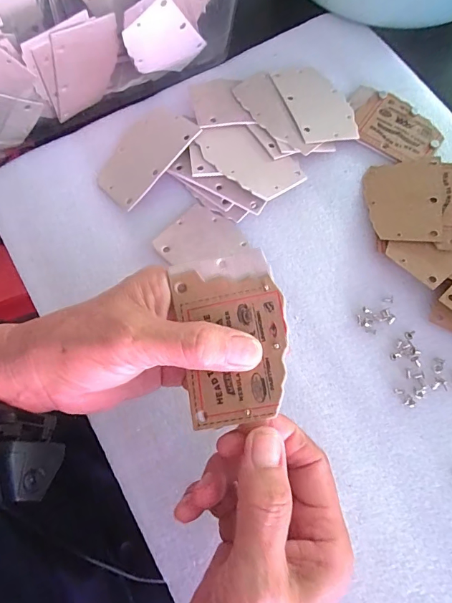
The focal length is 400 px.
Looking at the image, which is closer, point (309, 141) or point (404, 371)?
point (404, 371)

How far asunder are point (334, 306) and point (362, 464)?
10.6cm

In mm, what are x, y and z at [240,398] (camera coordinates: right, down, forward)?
(7, 47, 196)

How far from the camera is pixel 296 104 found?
0.332 m

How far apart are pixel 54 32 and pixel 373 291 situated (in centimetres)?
28.0

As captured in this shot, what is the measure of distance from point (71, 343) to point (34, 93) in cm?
22.2

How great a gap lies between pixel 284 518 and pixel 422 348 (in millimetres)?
167

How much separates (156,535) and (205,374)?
12.4 cm

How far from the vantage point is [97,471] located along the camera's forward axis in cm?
37.5

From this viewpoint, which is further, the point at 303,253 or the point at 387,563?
the point at 303,253

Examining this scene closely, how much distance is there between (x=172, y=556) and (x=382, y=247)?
0.830 ft

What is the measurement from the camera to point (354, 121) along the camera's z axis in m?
0.334

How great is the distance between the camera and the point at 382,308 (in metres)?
0.289

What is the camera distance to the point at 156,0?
0.921ft

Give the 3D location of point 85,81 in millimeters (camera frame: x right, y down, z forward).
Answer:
(-112, -175, 321)

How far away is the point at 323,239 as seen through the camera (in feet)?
1.012

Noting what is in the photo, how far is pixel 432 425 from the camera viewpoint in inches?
10.44

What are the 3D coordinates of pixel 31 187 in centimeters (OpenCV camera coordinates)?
(-15.7, -9.2, 32.5)

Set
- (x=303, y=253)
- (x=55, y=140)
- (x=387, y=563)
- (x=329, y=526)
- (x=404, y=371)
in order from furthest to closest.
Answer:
1. (x=55, y=140)
2. (x=303, y=253)
3. (x=404, y=371)
4. (x=387, y=563)
5. (x=329, y=526)

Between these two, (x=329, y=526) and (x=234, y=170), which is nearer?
(x=329, y=526)

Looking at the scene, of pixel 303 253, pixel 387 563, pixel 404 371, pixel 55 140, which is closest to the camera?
pixel 387 563

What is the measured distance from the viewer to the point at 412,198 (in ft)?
1.012

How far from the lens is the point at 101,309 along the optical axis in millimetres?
196
